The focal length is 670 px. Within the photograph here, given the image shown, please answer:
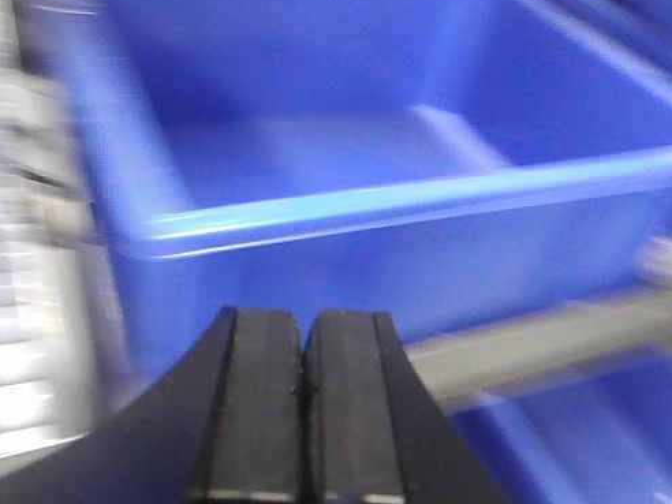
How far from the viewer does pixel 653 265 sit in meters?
0.58

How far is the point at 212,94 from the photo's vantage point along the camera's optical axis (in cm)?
65.8

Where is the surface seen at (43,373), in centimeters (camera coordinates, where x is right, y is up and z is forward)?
(-18.1, -7.5, 41.4)

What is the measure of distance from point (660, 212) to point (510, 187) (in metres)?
0.18

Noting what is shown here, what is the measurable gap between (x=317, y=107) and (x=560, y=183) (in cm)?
34.3

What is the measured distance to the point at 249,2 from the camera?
607 mm

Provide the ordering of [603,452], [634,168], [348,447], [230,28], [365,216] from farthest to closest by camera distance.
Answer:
[603,452], [230,28], [634,168], [365,216], [348,447]

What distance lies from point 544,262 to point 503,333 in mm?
75

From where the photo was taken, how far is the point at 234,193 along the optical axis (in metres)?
0.59

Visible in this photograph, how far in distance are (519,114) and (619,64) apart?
0.375ft

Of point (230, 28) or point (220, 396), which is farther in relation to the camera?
point (230, 28)

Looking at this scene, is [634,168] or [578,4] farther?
[578,4]

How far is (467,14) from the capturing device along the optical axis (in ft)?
2.35

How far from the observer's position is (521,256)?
18.43 inches

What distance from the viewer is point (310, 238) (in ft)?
1.13

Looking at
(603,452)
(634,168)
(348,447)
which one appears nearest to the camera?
(348,447)

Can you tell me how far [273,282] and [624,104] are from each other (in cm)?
40.7

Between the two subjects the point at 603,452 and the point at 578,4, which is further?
the point at 603,452

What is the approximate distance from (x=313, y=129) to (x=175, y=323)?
40.1 centimetres

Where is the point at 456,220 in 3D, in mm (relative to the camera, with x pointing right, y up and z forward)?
(70, 19, 398)

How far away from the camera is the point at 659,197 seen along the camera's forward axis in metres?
0.51

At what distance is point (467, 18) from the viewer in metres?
0.71

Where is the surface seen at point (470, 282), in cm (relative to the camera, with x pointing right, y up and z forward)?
(9.0, -2.0, 46.3)
